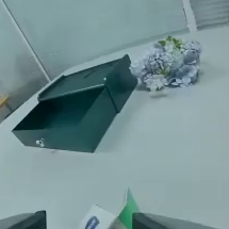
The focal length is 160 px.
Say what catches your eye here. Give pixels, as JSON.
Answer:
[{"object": "open box", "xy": [75, 113]}]

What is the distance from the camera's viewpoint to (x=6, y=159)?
383 mm

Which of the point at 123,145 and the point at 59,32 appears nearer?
the point at 123,145

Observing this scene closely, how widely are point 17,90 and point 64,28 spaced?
1162mm

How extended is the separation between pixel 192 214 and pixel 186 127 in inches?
5.70

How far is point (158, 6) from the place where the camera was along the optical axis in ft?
2.498

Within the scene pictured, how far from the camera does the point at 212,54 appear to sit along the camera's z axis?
0.459 meters

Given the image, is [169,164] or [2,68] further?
[2,68]

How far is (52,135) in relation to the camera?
306mm

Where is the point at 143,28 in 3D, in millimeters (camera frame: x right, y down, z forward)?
(168, -473, 858)

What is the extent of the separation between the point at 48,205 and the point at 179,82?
350 millimetres

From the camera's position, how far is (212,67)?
1.301 feet

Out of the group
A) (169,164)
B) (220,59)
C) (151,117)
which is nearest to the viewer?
(169,164)

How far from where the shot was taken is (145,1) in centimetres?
76.6

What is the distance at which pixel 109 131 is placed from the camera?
32.6cm

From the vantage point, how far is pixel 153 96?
1.240 ft

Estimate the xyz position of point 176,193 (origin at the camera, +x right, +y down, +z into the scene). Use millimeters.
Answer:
(78, 93, 182)

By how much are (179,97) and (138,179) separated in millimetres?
205
